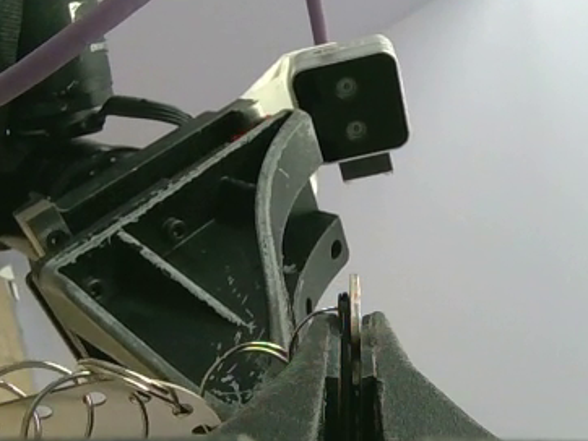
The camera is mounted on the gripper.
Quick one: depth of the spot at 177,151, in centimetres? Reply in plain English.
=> In this image, the depth of the spot at 177,151 is roughly 20.5 cm.
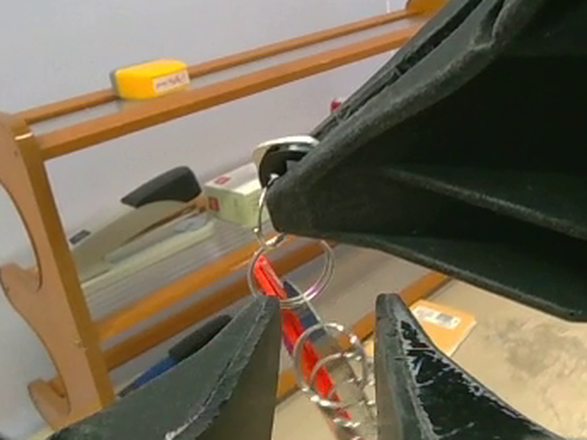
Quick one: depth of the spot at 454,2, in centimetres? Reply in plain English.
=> In this image, the depth of the spot at 454,2 is roughly 12.7 cm.
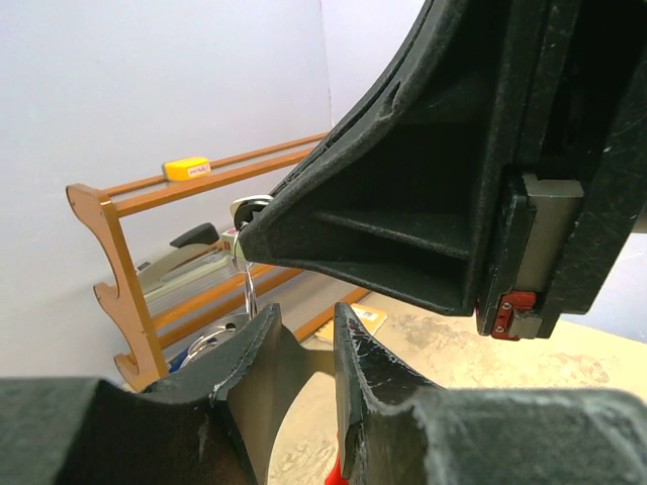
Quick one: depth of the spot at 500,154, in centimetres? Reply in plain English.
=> In this image, the depth of the spot at 500,154 is roughly 7.9 cm.
